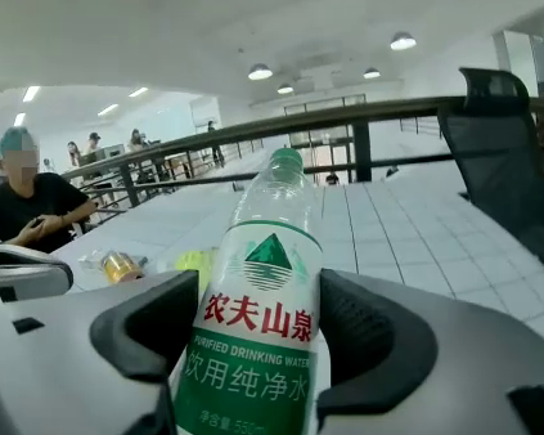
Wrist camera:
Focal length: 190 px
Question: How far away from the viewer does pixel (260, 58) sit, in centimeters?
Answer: 437.5 centimeters

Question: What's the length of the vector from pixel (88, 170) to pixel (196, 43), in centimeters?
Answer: 392.4 centimeters

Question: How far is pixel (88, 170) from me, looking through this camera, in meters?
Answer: 1.178 meters

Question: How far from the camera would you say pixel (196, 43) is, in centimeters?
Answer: 299.2 centimeters

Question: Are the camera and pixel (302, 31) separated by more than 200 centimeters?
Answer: Yes

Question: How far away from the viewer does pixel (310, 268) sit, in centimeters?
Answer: 10.9 centimeters

